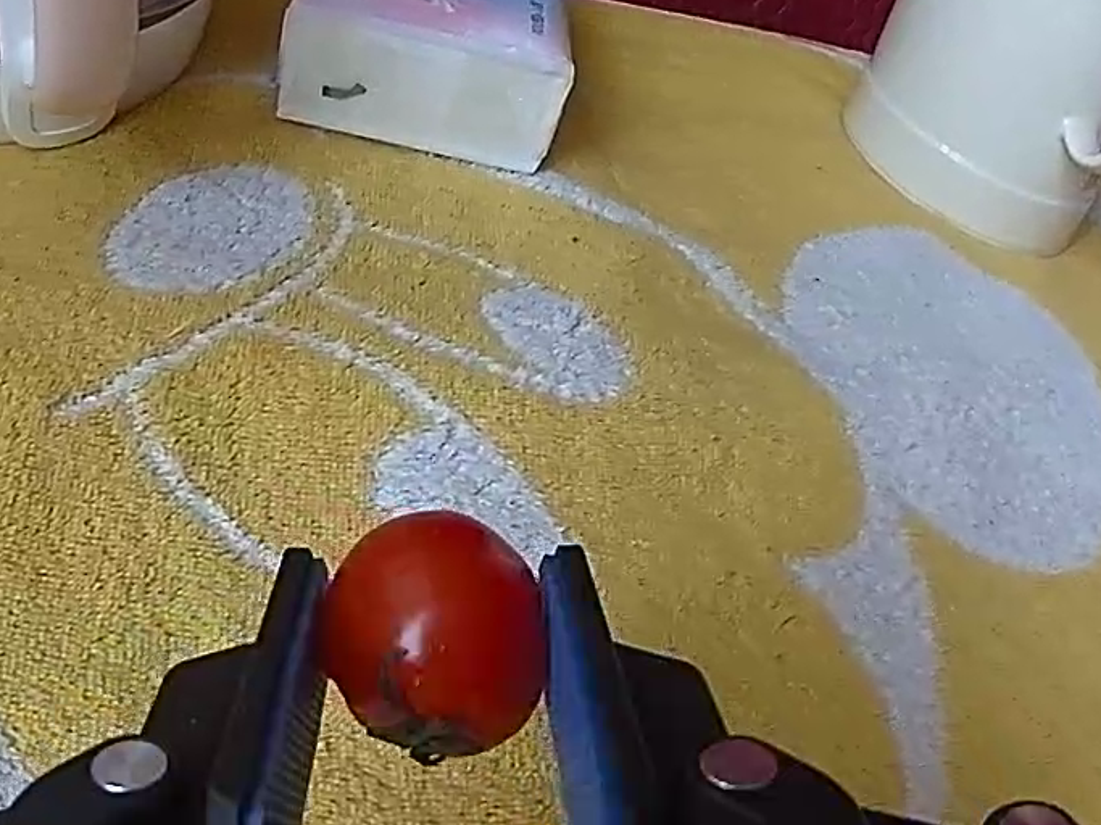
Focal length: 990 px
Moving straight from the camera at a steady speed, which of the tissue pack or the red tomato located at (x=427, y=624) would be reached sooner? The red tomato
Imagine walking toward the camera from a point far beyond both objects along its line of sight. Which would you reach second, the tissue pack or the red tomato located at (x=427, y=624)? The red tomato
